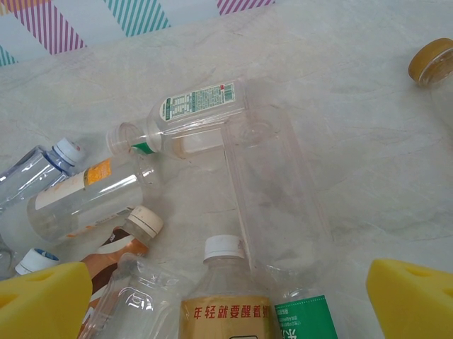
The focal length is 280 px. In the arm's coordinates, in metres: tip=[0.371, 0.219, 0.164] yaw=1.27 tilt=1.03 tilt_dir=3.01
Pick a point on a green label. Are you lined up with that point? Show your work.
Green label: pixel (306, 318)
Spot straight below the gripper: (271, 305)
Error right in the image ≈ 0.020 m
Error up in the image ≈ -0.008 m
Image right, in the arm's axes = (cos(yaw), sin(yaw)) = (cos(1.27), sin(1.27)) = (0.296, 0.955)
Image up, in the arm's axes = (-sin(yaw), cos(yaw)) = (-0.955, 0.296)
Move = error right × image right + error up × image up = 0.020 × (0.296, 0.955) + (-0.008) × (-0.955, 0.296) = (0.014, 0.017) m
Target = tip + move = (0.371, 0.219) + (0.014, 0.017) = (0.385, 0.236) m
Length of the move = √(0.014² + 0.017²) = 0.022 m
Lined up (within 0.02 m)? 0.022 ≥ 0.02, so no
